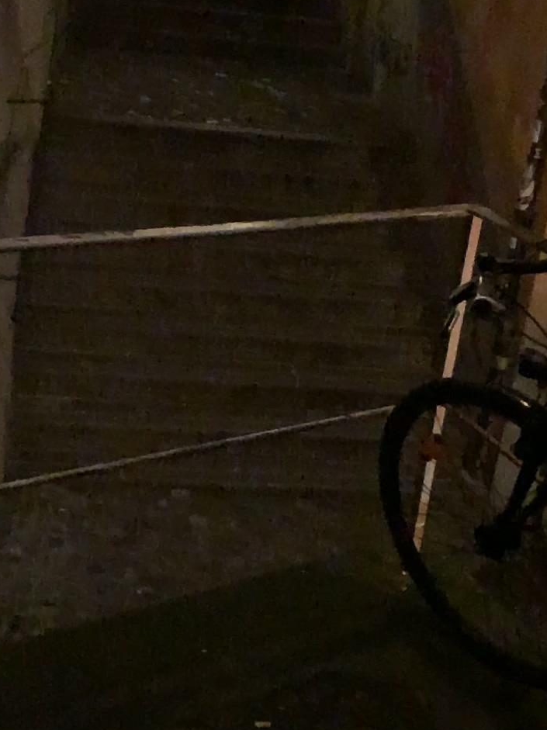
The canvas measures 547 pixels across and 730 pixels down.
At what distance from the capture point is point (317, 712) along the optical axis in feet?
7.94

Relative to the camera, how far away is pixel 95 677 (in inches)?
96.6

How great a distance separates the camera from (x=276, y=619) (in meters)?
2.72

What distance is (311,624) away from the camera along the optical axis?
271 centimetres
